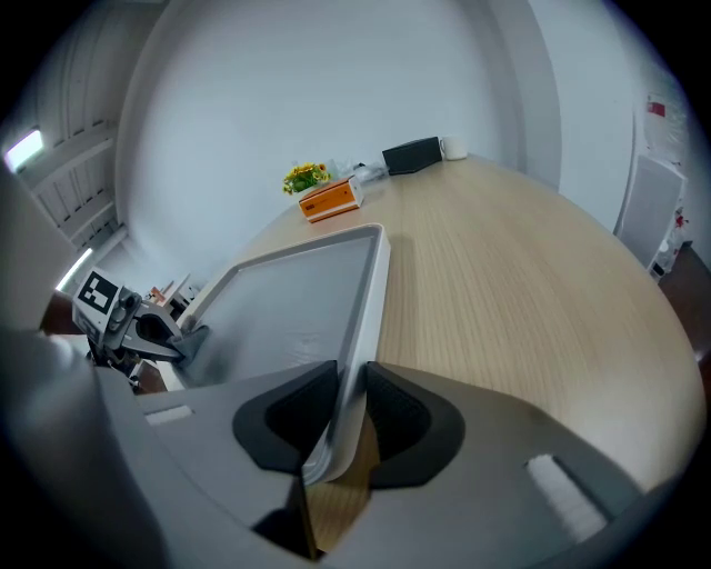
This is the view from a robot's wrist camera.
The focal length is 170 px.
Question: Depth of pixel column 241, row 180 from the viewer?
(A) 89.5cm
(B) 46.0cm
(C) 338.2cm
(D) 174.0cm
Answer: A

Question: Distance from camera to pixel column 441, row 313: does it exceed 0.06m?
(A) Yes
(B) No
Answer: A

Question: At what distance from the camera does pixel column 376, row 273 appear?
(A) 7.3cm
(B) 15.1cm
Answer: B

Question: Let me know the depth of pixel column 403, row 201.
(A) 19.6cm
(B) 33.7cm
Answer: B

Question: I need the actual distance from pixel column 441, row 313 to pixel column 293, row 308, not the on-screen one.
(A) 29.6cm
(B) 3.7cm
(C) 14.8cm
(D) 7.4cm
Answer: C

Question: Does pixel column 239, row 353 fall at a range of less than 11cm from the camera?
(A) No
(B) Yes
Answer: A

